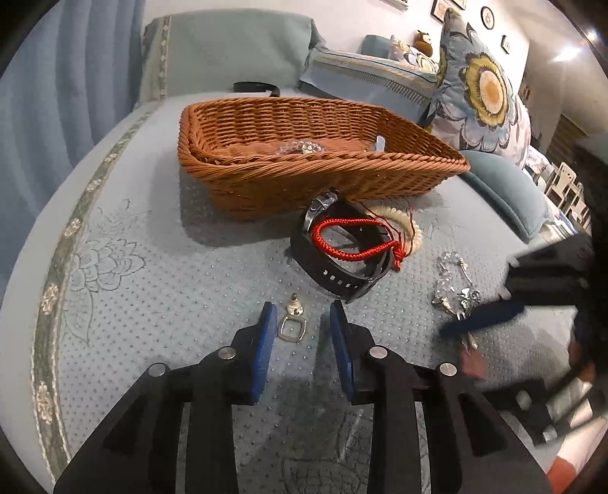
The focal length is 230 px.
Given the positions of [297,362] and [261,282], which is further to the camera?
[261,282]

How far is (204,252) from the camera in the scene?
5.93 inches

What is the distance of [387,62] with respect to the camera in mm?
536

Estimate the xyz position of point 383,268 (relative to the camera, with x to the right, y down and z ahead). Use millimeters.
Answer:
(49, 10, 138)

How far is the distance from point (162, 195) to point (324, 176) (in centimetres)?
15.5

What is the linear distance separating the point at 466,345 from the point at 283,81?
3.781 ft

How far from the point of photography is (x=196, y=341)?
0.109 metres

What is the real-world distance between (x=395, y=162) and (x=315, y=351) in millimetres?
135

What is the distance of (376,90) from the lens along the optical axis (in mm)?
552

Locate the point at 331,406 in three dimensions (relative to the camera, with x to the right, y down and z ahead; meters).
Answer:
(0.014, 0.076, 0.096)

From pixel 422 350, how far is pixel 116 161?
1.356ft

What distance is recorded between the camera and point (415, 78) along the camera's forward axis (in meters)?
0.450

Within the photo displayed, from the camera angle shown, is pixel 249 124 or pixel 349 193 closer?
pixel 349 193

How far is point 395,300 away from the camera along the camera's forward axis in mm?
146

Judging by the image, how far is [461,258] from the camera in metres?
0.184

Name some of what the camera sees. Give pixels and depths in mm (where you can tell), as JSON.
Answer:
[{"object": "cream bead bracelet", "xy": [401, 217]}, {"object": "black band", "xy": [255, 87]}, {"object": "small silver square pendant", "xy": [292, 329], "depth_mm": 123}, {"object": "black watch", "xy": [342, 281], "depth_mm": 129}, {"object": "wicker basket", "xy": [323, 179], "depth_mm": 146}, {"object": "red cord bracelet", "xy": [353, 255]}]

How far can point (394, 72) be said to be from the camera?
0.497 meters

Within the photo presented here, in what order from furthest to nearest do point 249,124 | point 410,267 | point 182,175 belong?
point 249,124 → point 182,175 → point 410,267
